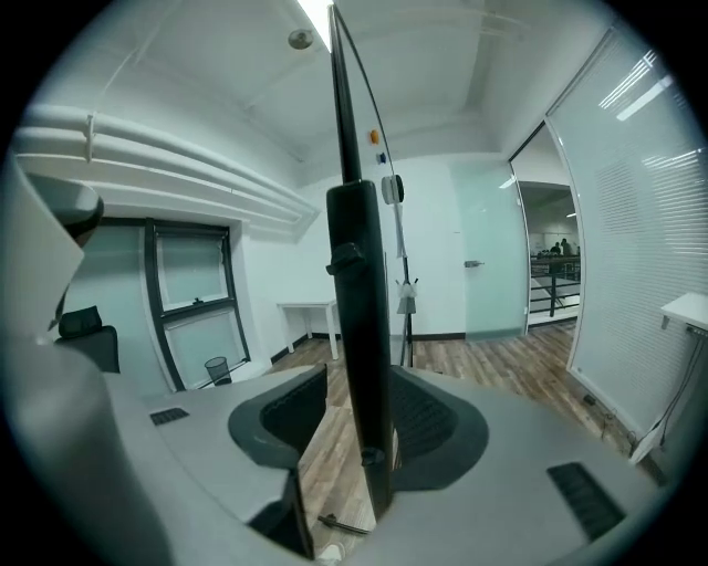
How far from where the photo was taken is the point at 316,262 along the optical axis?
2544mm

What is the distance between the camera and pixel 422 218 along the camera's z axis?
199.3 cm

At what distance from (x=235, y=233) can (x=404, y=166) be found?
235.4 centimetres

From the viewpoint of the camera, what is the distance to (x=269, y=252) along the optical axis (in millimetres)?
2101

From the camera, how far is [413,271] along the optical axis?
83.32 inches

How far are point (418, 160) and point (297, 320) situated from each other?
294.0cm

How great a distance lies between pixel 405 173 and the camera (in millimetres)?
1978

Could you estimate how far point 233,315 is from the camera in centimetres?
181.7

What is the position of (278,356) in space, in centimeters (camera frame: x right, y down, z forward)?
(-106.1, 101.7, 206.4)

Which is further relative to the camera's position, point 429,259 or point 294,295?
point 294,295

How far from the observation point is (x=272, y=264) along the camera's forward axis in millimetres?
2145

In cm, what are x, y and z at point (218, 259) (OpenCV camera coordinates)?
(-165.7, -28.4, 167.8)

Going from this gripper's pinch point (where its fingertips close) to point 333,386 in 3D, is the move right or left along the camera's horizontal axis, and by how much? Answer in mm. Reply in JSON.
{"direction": "left", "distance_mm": 209}

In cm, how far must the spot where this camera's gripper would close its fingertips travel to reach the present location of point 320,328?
276.2

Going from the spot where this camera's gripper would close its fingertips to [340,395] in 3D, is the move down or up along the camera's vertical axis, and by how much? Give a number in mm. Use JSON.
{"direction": "down", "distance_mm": 975}

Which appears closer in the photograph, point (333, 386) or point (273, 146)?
point (333, 386)

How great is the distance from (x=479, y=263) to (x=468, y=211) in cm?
67.3

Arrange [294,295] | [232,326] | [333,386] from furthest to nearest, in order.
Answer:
[294,295] → [232,326] → [333,386]

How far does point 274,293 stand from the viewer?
7.055ft

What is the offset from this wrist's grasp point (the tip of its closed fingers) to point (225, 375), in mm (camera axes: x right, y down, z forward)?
(-1389, 942, 1275)

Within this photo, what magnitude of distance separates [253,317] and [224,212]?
1235 mm

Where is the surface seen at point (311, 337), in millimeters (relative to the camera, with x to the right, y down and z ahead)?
(-761, 953, 2752)

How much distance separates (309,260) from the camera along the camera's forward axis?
8.470 ft

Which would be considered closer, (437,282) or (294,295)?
(437,282)

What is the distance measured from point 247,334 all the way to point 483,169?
12.221ft

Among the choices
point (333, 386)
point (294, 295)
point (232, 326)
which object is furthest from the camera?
point (294, 295)

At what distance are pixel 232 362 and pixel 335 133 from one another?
12.328 ft
